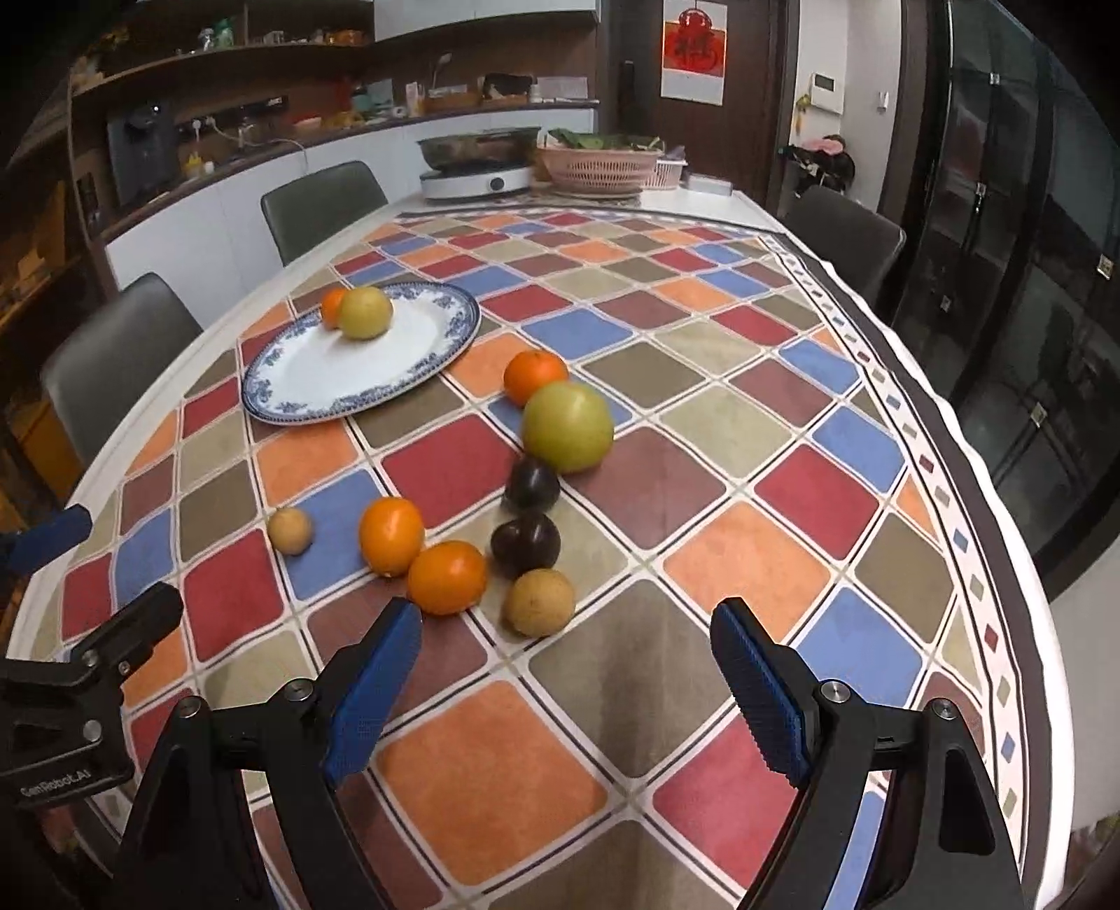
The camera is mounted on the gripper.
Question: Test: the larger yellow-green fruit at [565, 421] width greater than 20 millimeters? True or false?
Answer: true

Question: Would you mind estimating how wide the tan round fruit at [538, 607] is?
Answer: 26 millimeters

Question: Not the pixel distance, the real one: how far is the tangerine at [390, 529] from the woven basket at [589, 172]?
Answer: 748 millimeters

